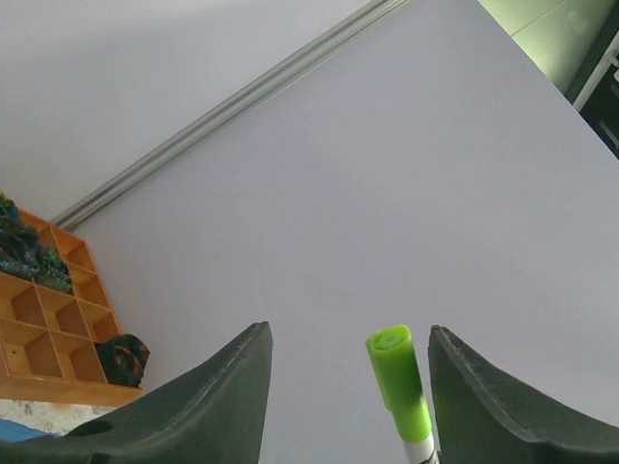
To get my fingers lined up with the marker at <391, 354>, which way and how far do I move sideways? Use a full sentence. In the left-right direction, the marker at <391, 354> is displaced from the claw by 11 mm right.
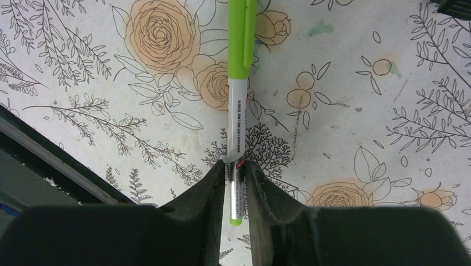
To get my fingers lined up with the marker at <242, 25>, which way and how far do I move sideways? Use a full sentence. In the left-right direction, the marker at <242, 25> is displaced from the claw by 3 mm right.
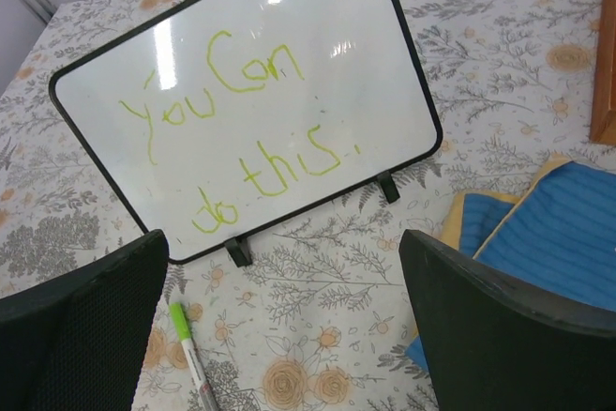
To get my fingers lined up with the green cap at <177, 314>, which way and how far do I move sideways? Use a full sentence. In the left-right direction, the green cap at <177, 314> is displaced from the claw by 108 mm left.
